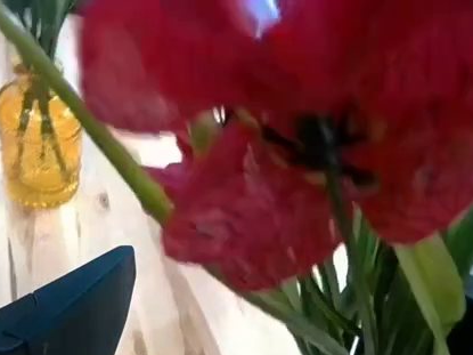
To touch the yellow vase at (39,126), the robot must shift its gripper 15.6 cm to the left, 1.1 cm up and 18.7 cm forward.
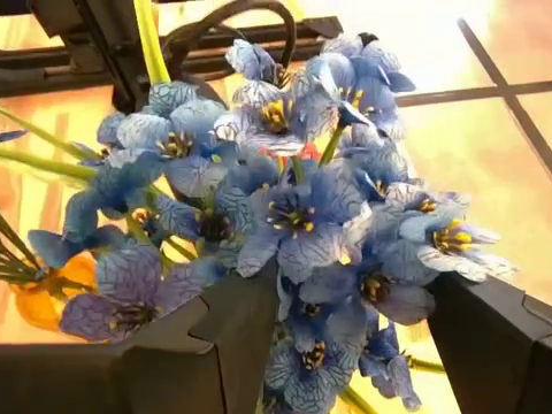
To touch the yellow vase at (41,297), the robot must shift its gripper 23.2 cm to the left, 11.6 cm down and 15.2 cm forward.
